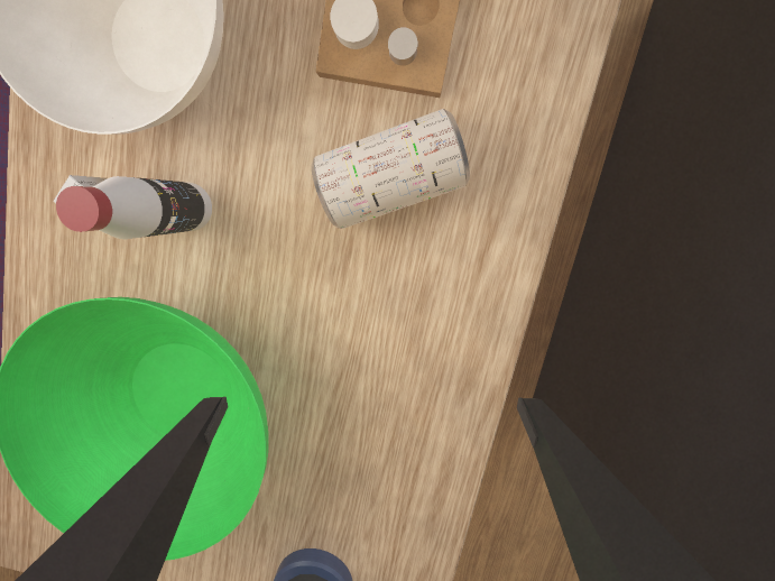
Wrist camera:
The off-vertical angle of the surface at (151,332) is 51°.
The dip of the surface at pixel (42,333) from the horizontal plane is 70°.
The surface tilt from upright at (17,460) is 9°.
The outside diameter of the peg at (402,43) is 0.024 m.
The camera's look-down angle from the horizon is 78°.
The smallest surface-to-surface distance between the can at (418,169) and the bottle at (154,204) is 0.116 m.
